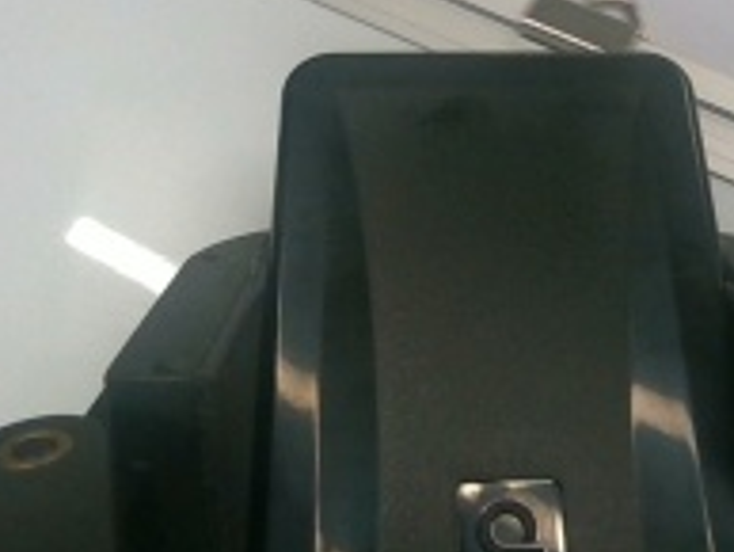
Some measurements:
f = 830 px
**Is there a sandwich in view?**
No, there is no sandwich in view.

**What depth does the camera see the spot at 488,348 at? (Unit: cm)**
7.9 centimetres

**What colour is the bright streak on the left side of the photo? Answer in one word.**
White

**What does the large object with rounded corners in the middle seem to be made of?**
It seems to be made of plastic, with shiny edges and a duller middle.

**Camera distance of pixel 336,256? (Unit: cm)**
8.3 centimetres

